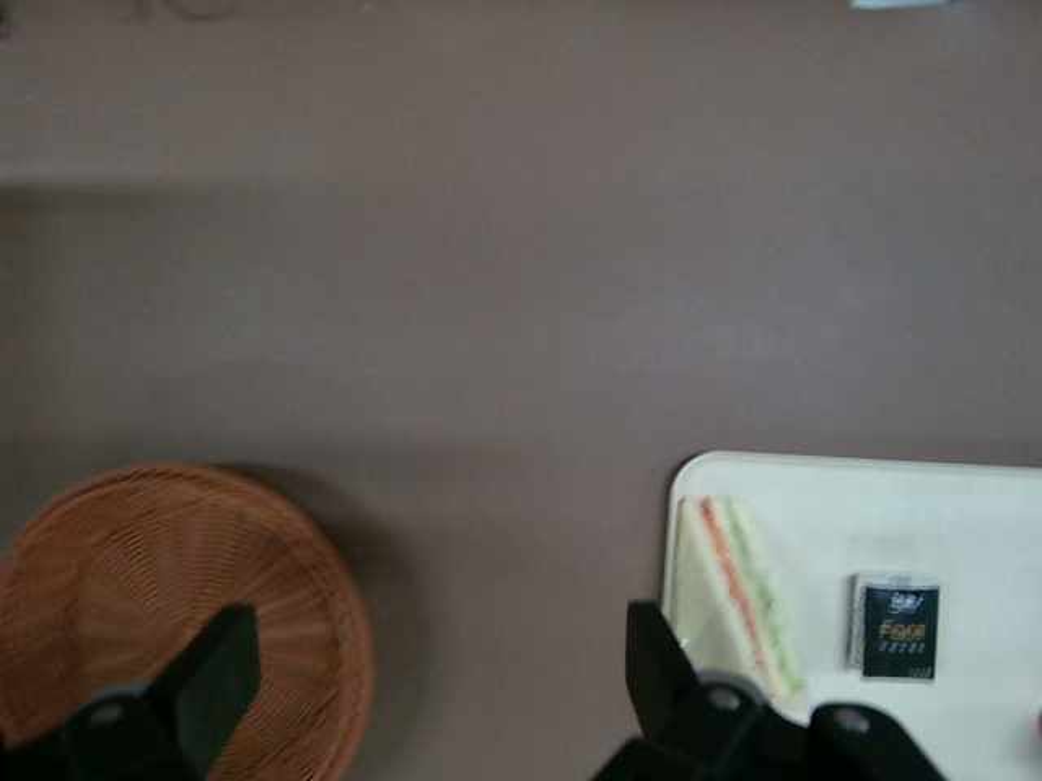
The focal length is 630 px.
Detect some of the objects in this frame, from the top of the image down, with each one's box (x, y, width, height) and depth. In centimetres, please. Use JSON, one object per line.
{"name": "white tray", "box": [663, 452, 379, 329], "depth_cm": 48.4}
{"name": "brown wicker basket", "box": [0, 464, 374, 317], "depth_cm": 49.4}
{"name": "sandwich", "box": [671, 496, 135, 209], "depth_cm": 41.9}
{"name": "small black box", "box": [852, 576, 87, 104], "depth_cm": 45.8}

